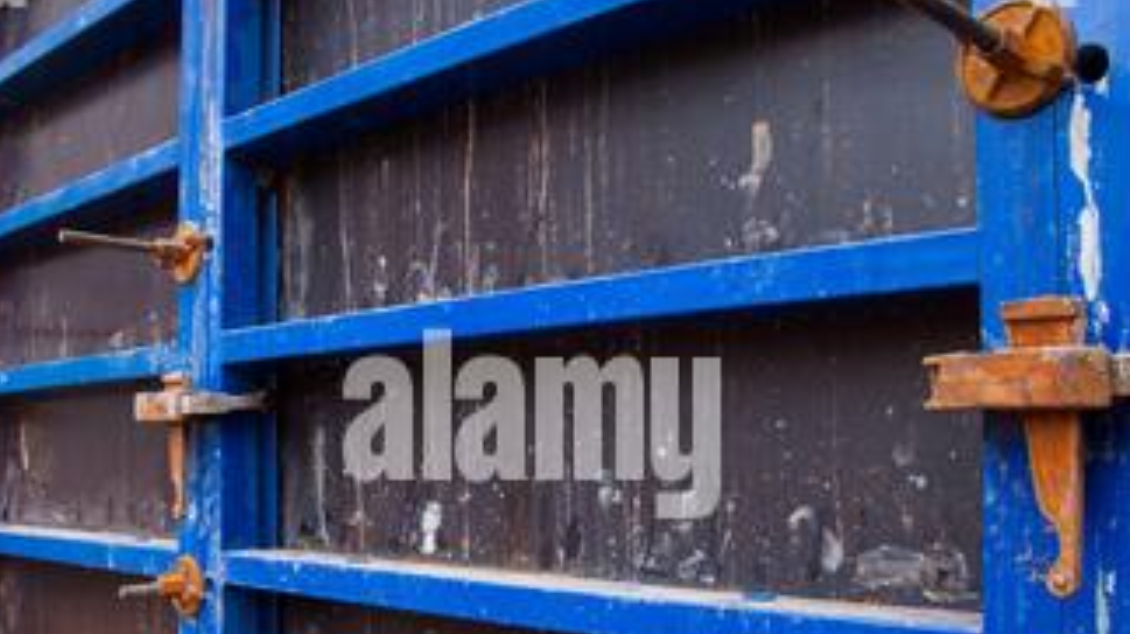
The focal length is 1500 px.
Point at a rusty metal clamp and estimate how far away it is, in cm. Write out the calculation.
Location: (1058, 404)
Edge pixels: (1044, 299), (1079, 586)
Size in pixels = sqrt((1079 - 1044)^2 + (586 - 299)^2) = 289 px
True size: about 22.0 cm
Depth = focal length * true size / size in pixels = 1500 * 22.0 / 289 = 114.2 cm
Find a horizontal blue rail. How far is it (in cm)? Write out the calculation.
Location: (634, 295)
Edge pixels: (222, 352), (977, 253)
Size in pixels = sqrt((977 - 222)^2 + (352 - 253)^2) = 761 px
True size: about 70.1 cm
Depth = focal length * true size / size in pixels = 1500 * 70.1 / 761 = 138.2 cm
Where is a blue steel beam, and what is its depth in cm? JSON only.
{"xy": [638, 614], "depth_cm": 144.0}
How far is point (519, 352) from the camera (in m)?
1.647
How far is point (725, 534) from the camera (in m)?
1.463
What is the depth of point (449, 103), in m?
1.744
